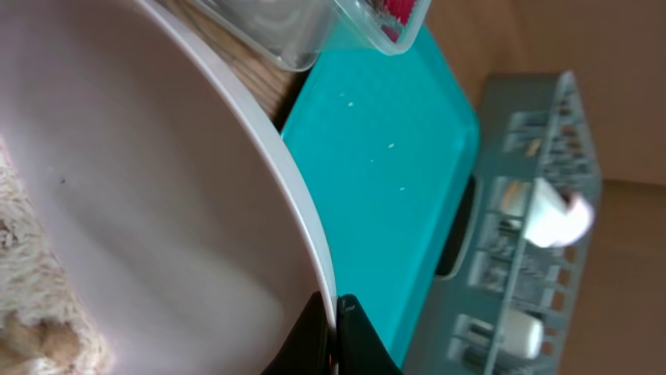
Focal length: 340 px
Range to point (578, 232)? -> 58.4 cm.
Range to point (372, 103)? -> 32.9 cm.
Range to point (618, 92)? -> 63.2 cm.
